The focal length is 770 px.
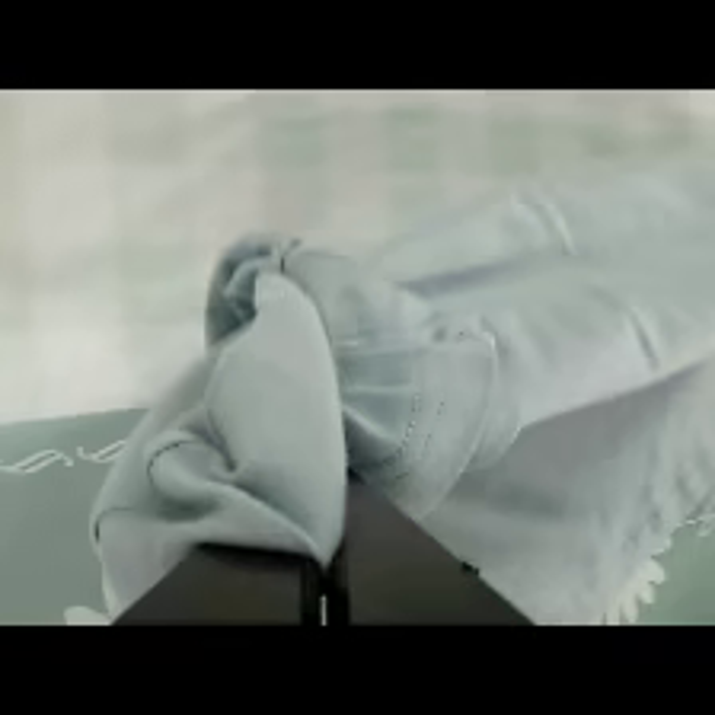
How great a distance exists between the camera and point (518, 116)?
0.48m

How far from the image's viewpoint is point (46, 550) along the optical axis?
1.095ft

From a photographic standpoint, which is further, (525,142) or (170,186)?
(525,142)

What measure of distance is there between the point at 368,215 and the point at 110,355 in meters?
0.16

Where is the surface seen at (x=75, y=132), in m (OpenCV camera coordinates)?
(-0.116, -0.107, 0.346)

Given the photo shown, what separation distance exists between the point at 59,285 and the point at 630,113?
1.312 feet

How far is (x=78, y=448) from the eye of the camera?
0.34 meters

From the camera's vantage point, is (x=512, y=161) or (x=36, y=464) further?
(x=512, y=161)

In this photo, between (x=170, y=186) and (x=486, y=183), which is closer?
(x=170, y=186)

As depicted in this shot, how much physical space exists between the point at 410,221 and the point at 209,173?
0.394 feet

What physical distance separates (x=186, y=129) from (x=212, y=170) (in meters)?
0.02

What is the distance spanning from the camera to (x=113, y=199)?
0.35m

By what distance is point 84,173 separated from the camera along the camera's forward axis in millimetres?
348

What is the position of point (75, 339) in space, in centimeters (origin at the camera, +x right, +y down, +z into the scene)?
(-11.5, -1.3, 34.3)

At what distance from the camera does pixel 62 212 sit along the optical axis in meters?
0.34

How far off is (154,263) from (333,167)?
0.11m

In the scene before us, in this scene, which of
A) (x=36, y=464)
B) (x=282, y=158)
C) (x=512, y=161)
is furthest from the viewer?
(x=512, y=161)

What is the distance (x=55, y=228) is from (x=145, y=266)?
0.04 m

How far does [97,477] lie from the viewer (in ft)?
1.13

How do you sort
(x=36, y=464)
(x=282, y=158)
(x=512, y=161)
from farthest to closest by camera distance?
1. (x=512, y=161)
2. (x=282, y=158)
3. (x=36, y=464)

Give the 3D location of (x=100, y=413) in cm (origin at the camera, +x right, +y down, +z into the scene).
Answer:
(-10.5, 2.0, 34.7)

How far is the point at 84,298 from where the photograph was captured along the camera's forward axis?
0.34m

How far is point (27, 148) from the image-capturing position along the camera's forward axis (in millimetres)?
336
